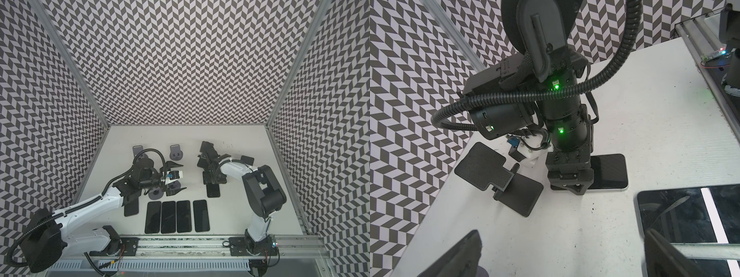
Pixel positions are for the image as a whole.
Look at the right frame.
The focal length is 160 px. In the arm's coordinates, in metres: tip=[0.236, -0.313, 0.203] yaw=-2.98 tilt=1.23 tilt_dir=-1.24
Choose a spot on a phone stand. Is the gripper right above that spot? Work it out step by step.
Phone stand: at (499, 179)
Going straight down, the gripper lands at: (615, 270)
Error right in the picture ≈ -0.163 m
Error up in the picture ≈ 0.125 m
Picture right, in the arm's axes = (cos(yaw), sin(yaw)) = (cos(-2.98), sin(-2.98)) = (-0.987, -0.161)
Picture up, in the arm's axes = (-sin(yaw), cos(yaw)) = (0.161, -0.987)
Move = error right × picture right + error up × picture up = -0.163 × (-0.987, -0.161) + 0.125 × (0.161, -0.987) = (0.181, -0.097) m
Goal = tip + move = (0.236, -0.313) + (0.181, -0.097) = (0.417, -0.410) m
Length of the move = √(0.181² + (-0.097)²) = 0.205 m
Lined up (within 0.02 m)? 0.205 ≥ 0.02, so no
